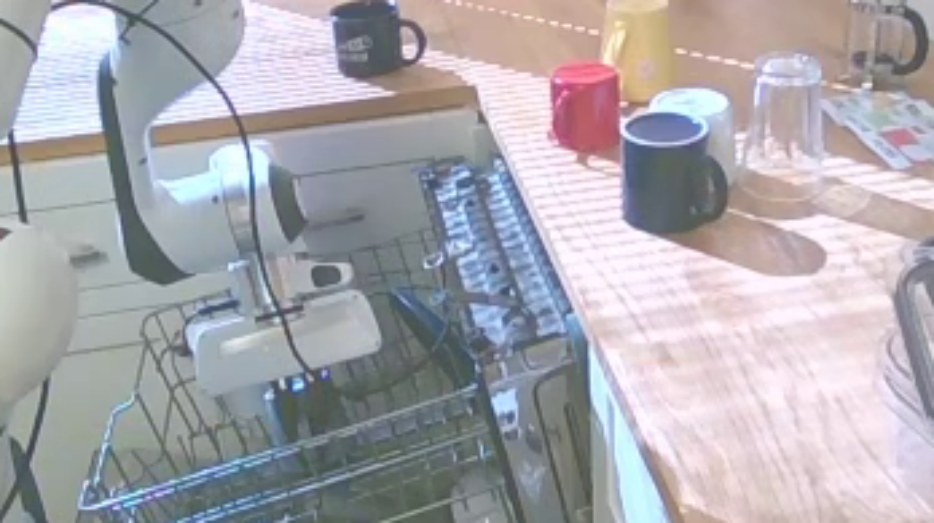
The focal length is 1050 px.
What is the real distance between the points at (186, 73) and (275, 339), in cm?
35.0
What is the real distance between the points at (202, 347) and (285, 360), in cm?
8.9
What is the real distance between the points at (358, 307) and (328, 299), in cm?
3.3
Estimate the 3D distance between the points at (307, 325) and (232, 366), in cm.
8.8
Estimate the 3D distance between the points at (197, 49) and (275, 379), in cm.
40.8
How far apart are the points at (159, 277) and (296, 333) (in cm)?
16.9
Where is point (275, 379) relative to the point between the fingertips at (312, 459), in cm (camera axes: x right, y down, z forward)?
-4.0, -8.7, -0.2
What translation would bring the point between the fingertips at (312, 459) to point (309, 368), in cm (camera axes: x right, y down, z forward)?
-0.4, -9.7, 0.3
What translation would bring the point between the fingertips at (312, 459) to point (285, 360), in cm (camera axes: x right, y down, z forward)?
-2.8, -10.8, -0.5
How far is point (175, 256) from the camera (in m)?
1.023
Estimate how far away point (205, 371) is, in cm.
111.7
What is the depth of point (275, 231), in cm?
104.3
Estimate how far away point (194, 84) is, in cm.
92.5
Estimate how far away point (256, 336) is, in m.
1.130
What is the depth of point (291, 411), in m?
1.126
